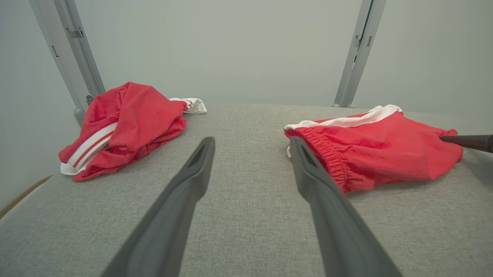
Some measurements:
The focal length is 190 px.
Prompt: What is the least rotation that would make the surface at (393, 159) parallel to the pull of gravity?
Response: approx. 69 degrees

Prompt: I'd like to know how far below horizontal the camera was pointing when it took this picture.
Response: approx. 38 degrees

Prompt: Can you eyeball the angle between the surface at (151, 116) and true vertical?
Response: approx. 55 degrees

